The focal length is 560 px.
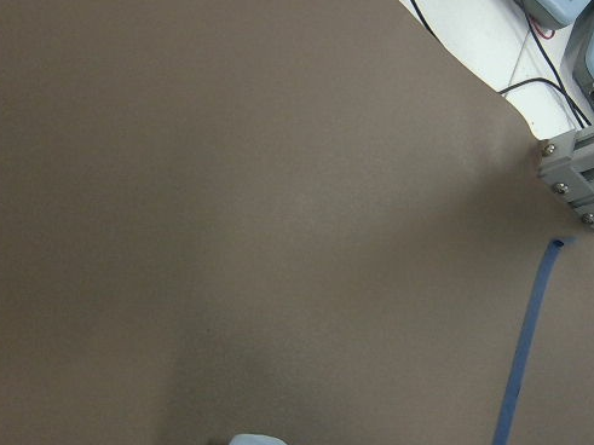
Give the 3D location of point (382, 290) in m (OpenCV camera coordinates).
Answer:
(0.043, 0.034, 0.281)

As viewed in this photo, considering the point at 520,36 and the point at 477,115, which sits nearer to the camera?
the point at 477,115

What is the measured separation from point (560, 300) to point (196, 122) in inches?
9.92

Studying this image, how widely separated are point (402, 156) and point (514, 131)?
104 millimetres

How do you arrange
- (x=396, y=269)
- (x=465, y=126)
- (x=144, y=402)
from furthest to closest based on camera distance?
(x=465, y=126), (x=396, y=269), (x=144, y=402)

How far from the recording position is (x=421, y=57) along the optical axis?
1.126ft

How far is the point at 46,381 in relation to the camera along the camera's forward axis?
0.635ft

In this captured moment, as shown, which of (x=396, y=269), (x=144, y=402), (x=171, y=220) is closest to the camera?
(x=144, y=402)

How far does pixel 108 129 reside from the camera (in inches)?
8.99

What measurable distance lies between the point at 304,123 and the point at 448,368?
0.15 metres

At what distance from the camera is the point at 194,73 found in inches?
10.10

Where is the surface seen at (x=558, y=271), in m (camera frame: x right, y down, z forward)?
(0.166, 0.031, 0.359)

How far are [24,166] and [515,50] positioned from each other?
21.13 inches

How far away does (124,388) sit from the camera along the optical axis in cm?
20.6

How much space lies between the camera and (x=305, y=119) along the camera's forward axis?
28.3 centimetres

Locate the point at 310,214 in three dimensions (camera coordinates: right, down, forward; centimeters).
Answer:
(0.6, -0.4, 27.0)

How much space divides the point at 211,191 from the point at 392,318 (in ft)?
0.36

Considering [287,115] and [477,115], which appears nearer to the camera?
[287,115]

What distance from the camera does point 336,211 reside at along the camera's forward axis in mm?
279

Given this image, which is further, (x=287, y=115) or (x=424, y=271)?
(x=424, y=271)

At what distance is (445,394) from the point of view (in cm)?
28.5

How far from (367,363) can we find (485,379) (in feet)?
0.26

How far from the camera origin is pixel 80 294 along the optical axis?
207mm
